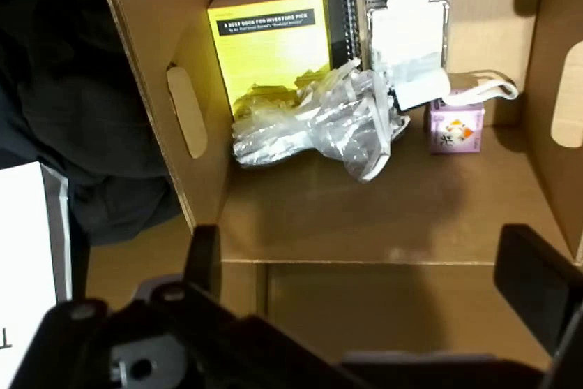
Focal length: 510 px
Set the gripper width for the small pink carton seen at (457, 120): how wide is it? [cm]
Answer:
6.2cm
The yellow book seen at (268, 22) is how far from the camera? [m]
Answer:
0.621m
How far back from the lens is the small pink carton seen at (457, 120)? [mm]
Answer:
637mm
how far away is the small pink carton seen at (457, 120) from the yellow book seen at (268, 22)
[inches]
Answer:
10.4in
